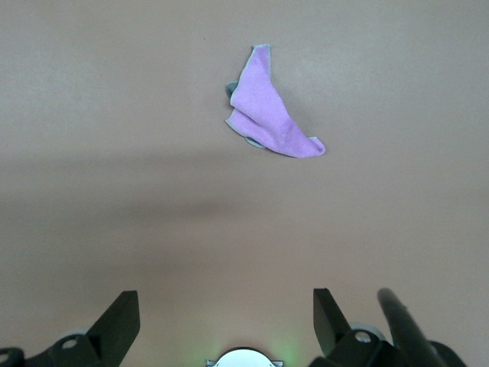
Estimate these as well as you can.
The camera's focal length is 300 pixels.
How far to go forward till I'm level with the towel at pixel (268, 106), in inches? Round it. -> 15
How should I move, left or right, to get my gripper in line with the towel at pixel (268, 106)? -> right
